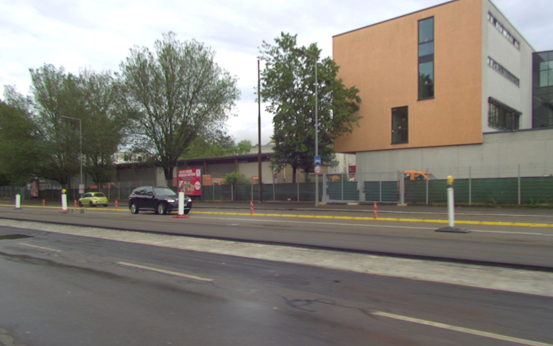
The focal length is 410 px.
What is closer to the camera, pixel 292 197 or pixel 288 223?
pixel 288 223

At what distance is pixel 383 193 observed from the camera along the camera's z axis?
2803 centimetres

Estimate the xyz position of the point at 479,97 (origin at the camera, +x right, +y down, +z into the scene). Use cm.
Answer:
(1395, -502, 2908)

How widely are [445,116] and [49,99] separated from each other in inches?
2049

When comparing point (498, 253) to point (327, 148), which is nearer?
point (498, 253)

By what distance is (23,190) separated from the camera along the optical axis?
72674 millimetres

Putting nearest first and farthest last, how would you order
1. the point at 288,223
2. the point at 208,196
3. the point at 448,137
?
the point at 288,223 < the point at 448,137 < the point at 208,196

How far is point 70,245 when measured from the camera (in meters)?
12.5

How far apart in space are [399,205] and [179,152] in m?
25.3

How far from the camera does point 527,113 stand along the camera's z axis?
1576 inches

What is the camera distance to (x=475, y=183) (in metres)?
24.4

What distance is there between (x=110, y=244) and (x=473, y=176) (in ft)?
83.3

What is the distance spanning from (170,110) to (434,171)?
2516 centimetres

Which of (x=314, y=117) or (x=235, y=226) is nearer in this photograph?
(x=235, y=226)

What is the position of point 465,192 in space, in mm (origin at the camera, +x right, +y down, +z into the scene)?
(11184, 1139, 24702)

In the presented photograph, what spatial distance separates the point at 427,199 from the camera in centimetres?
2608

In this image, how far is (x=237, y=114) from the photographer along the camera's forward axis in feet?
157

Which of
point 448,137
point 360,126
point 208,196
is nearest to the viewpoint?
point 448,137

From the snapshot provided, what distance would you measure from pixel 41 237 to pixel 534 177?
28.0 metres

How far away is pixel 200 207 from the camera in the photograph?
36830 millimetres

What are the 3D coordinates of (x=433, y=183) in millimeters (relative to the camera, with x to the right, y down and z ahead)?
(9712, 622, 25912)

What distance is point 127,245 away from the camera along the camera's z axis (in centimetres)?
1215

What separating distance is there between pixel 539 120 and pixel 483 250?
127 feet
